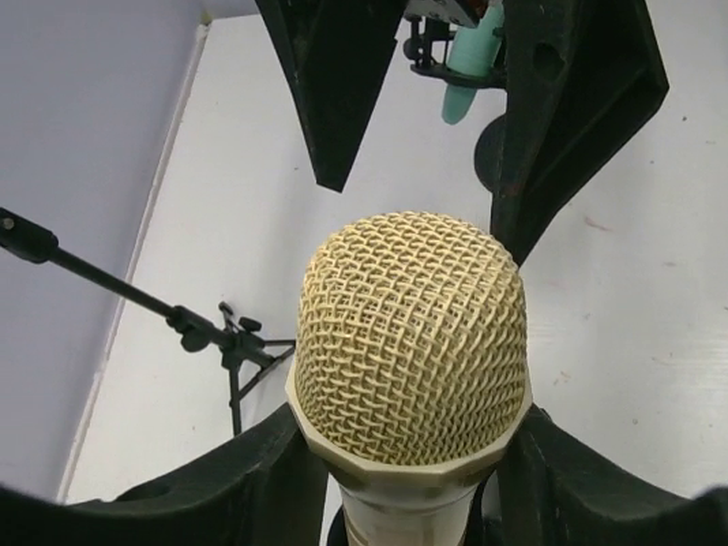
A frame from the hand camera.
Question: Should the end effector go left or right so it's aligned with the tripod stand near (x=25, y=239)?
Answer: left

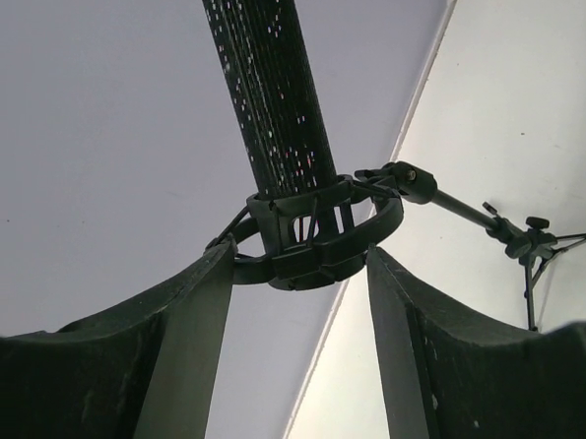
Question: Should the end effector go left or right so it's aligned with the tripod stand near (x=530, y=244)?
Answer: right

